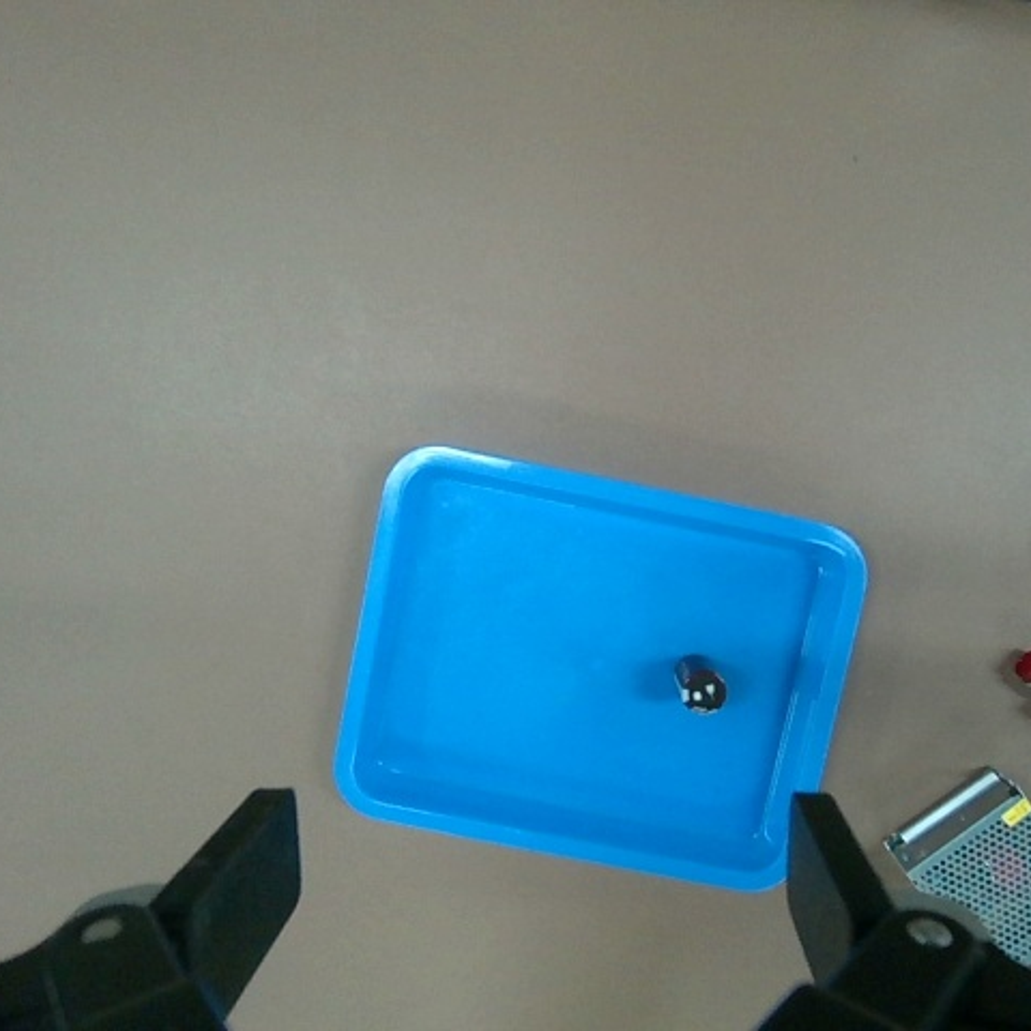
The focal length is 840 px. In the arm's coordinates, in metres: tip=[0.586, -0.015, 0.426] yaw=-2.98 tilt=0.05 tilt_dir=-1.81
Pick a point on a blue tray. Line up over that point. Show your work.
Blue tray: pixel (538, 596)
Spot straight below the gripper: (570, 586)
Offset right in the image ≈ -0.023 m
Offset up in the image ≈ -0.006 m
Image right, in the arm's axes = (cos(yaw), sin(yaw)) = (cos(-2.98), sin(-2.98)) = (-0.987, -0.161)
Image up, in the arm's axes = (-sin(yaw), cos(yaw)) = (0.161, -0.987)
Move = offset right × image right + offset up × image up = -0.023 × (-0.987, -0.161) + (-0.006) × (0.161, -0.987) = (0.022, 0.010) m
Target = tip + move = (0.586, -0.015) + (0.022, 0.010) = (0.608, -0.005) m
Distance to move = √(0.022² + 0.010²) = 0.024 m
Lined up already (within 0.02 m)? 0.024 ≥ 0.02, so no
